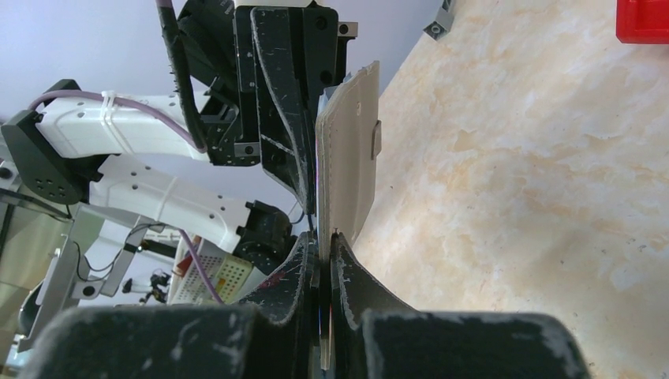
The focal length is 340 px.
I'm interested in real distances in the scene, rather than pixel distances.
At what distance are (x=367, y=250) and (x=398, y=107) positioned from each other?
0.846 ft

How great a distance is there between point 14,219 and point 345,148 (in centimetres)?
561.0

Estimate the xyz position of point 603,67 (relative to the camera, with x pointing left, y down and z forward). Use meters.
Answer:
(-0.215, -0.099, 0.269)

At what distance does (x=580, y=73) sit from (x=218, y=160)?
34.5cm

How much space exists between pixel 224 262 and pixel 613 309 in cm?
84.1

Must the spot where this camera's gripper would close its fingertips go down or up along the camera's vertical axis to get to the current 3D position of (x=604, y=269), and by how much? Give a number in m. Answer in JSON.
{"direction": "down", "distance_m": 0.027}

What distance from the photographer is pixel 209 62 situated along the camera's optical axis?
0.283 metres

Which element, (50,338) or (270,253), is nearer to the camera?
(50,338)

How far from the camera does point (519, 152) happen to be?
0.308 m

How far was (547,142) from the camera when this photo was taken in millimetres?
285

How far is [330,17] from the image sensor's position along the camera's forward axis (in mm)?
201

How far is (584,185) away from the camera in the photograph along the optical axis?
242mm

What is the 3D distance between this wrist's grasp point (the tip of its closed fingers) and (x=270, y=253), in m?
0.354

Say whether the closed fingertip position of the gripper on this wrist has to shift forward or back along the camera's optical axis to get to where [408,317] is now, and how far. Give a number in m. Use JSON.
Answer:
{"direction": "back", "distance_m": 0.116}

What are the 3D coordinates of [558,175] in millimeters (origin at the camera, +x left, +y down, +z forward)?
(-174, -13, 263)

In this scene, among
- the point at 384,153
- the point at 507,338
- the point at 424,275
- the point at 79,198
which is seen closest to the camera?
the point at 507,338

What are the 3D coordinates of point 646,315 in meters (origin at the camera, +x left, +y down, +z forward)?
(-0.168, 0.067, 0.182)

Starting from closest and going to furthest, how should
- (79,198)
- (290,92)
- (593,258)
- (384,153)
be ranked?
(290,92) < (593,258) < (79,198) < (384,153)

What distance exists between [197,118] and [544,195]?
0.308 m

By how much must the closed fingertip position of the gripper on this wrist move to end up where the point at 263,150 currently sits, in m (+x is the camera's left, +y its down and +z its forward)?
(0.044, -0.048, 0.080)

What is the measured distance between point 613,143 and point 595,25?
0.129 meters

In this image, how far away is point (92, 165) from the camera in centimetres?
41.2

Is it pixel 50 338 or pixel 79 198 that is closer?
pixel 50 338

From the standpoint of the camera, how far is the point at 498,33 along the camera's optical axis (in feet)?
1.365

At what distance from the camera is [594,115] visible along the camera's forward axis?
258 millimetres

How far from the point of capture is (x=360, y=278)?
9.2cm

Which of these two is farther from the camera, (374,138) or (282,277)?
(374,138)
